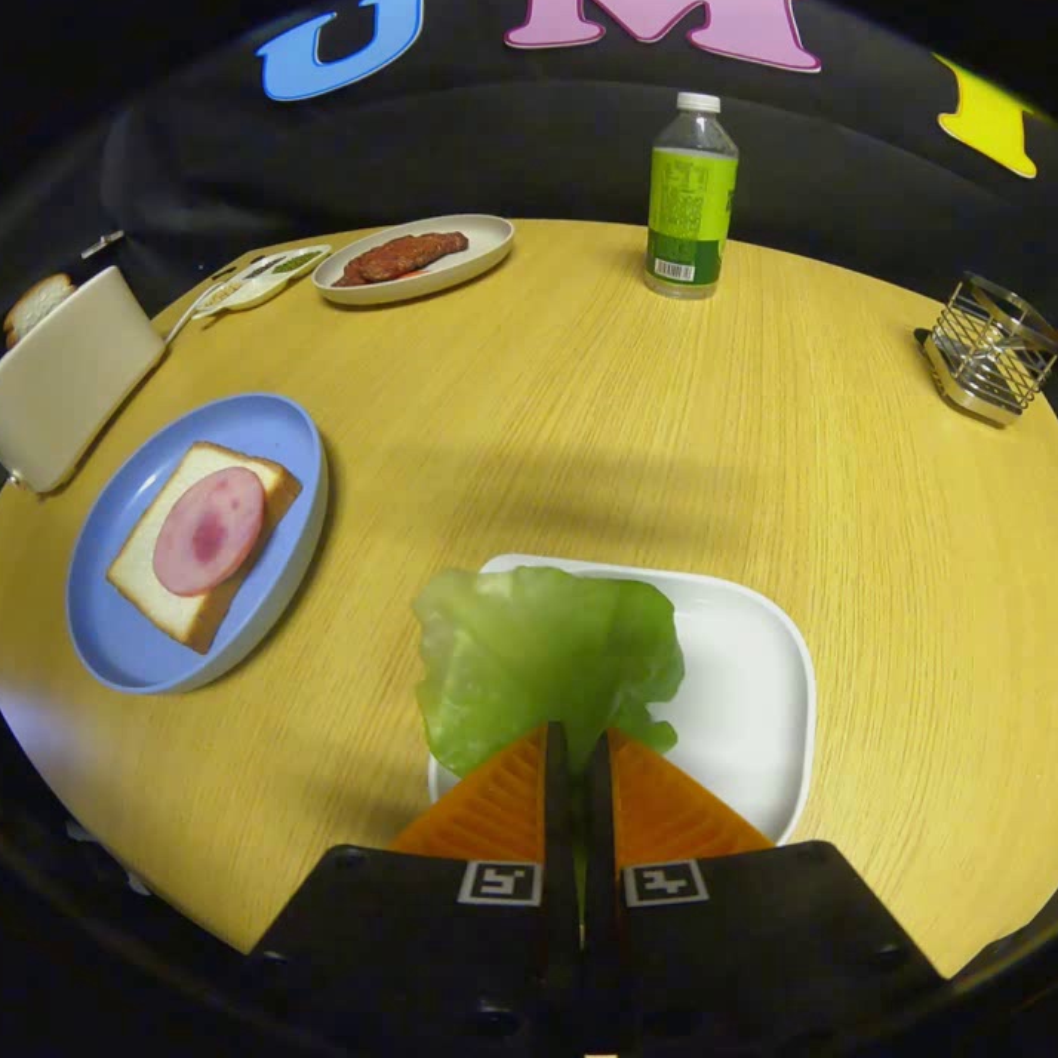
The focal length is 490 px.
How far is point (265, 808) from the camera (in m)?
0.15
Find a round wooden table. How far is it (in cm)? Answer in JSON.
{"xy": [660, 437], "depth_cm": 26.1}
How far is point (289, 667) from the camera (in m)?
0.19
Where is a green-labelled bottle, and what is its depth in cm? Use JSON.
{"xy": [691, 194], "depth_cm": 24.3}
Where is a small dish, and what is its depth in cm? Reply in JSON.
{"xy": [263, 279], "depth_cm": 38.8}
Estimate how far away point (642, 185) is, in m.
0.43
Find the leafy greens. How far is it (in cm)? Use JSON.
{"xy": [534, 660], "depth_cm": 15.5}
